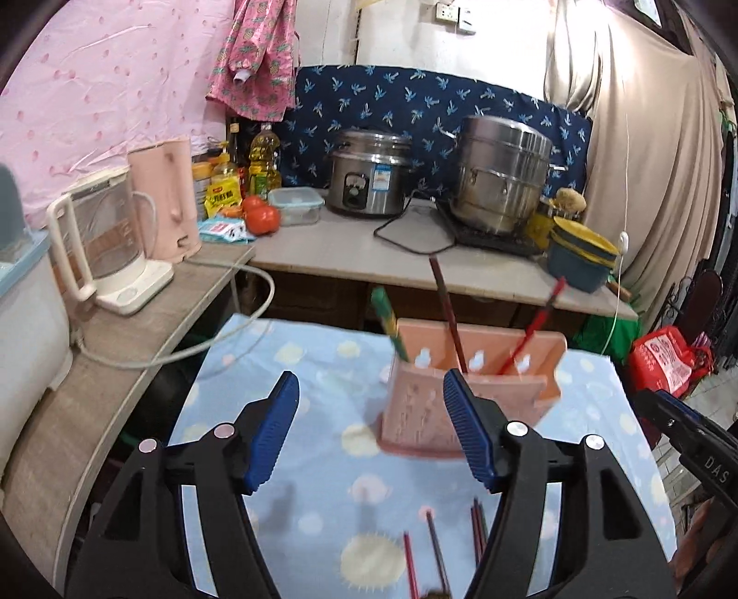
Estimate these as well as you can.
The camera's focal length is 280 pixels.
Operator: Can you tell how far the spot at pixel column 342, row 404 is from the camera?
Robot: around 339 millimetres
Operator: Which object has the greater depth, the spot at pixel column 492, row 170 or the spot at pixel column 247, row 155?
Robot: the spot at pixel column 247, row 155
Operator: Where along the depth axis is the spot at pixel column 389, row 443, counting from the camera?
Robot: around 286 millimetres
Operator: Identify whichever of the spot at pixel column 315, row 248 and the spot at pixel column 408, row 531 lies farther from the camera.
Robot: the spot at pixel column 315, row 248
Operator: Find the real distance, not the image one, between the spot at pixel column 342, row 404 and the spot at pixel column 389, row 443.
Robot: around 82 millimetres
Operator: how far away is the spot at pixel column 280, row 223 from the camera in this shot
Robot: around 687 millimetres
